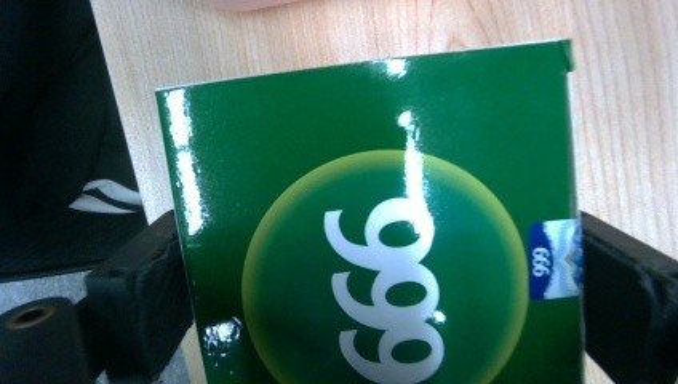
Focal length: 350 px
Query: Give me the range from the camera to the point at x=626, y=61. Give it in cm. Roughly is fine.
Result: 14 centimeters.
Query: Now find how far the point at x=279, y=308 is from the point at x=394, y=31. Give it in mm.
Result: 113 millimeters.
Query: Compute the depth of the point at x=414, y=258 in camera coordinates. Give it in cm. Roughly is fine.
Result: 6 centimeters.
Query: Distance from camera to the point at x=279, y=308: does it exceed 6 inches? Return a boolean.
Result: False
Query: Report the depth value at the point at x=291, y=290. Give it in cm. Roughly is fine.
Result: 6 centimeters.
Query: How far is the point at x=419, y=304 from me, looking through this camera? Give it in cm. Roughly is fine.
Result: 7 centimeters.
